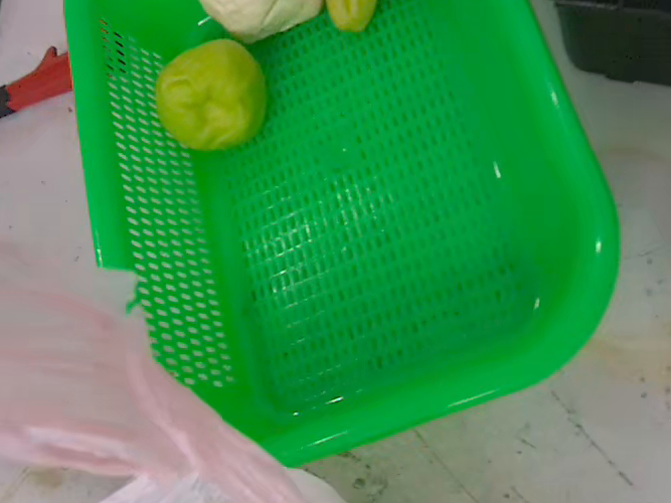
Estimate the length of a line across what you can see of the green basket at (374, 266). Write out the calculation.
True size ≈ 26.3 cm
Opposite edges: (91, 218), (538, 29)
Apparent size = √((538 - 91)² + (218 - 29)²) = 485 px
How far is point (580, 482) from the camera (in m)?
0.362
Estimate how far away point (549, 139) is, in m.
0.313
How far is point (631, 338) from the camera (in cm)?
36.9
